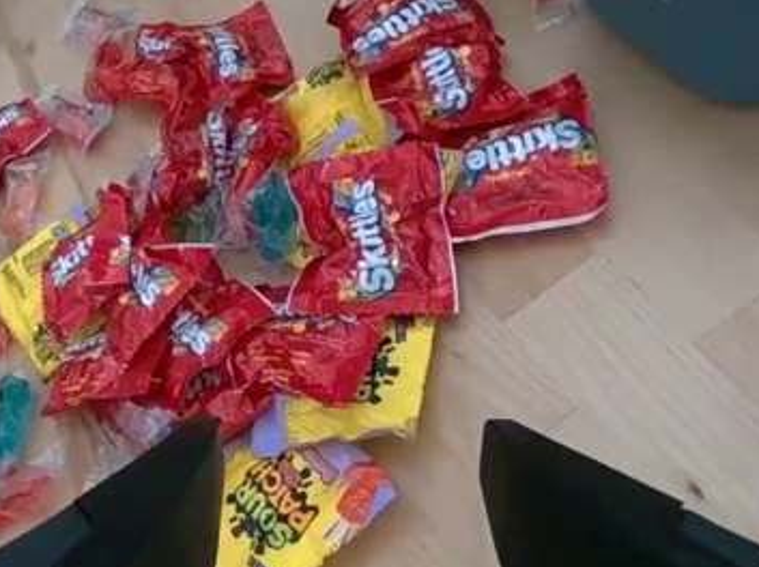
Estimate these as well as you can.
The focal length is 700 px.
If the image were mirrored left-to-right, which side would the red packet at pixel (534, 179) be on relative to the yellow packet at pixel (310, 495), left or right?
left
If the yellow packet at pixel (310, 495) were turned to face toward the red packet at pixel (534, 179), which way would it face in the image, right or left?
right
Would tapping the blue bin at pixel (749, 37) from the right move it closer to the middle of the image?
yes
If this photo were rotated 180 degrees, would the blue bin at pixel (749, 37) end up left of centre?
yes
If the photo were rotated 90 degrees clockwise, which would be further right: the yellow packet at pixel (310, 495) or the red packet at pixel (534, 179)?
the red packet
